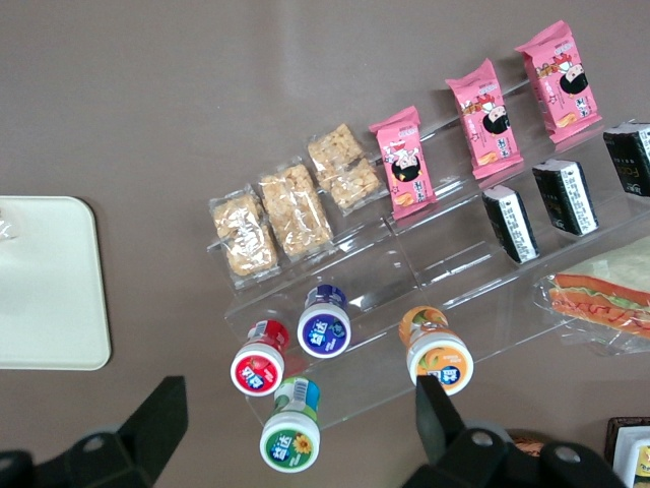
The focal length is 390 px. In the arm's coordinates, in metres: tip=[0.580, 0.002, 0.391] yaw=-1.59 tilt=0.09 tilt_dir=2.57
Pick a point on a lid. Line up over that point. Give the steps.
Lid: at (289, 442)
Going straight down, the gripper lands at: (337, 224)
Offset right in the picture: about -0.039 m
Offset up in the picture: about -0.167 m
Picture right, in the arm's axes = (cos(yaw), sin(yaw)) = (cos(-1.59), sin(-1.59)) = (-0.019, -1.000)
Picture up, in the arm's axes = (-sin(yaw), cos(yaw)) = (1.000, -0.019)
Move = offset right * picture right + offset up * picture up = -0.039 * (-0.019, -1.000) + (-0.167) * (1.000, -0.019) = (-0.166, 0.042) m
Goal = tip + move = (0.580, 0.002) + (-0.166, 0.042) = (0.414, 0.044) m
Length of the move = sqrt((-0.166)^2 + 0.042^2) = 0.171 m
Lined up before moving (within 0.02 m)? 0.171 >= 0.02, so no
